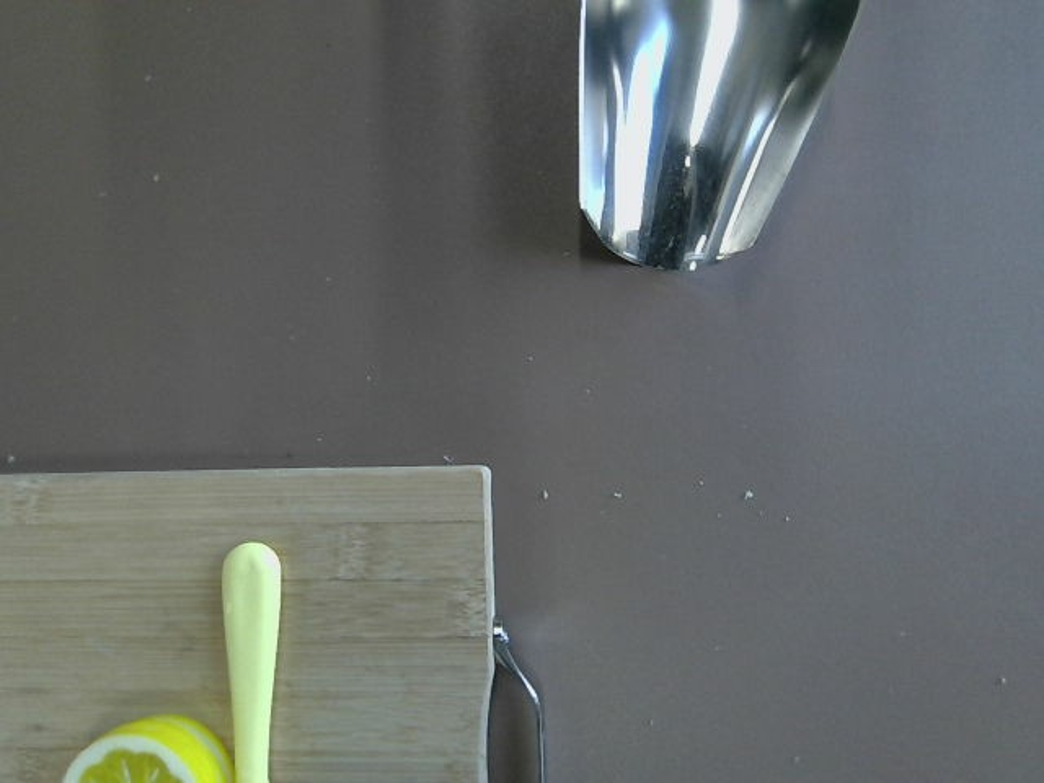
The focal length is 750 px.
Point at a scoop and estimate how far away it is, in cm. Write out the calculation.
Pixel: (702, 90)
Edges: (579, 134), (805, 134)
Apparent size = 805 − 579 = 226 px
Real size ≈ 8.8 cm
Depth = focal length × real size ÷ apparent size = 750 × 8.8 ÷ 226 = 29.2 cm
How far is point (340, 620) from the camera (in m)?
0.297
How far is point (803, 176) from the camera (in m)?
0.305
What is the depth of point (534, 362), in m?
0.310
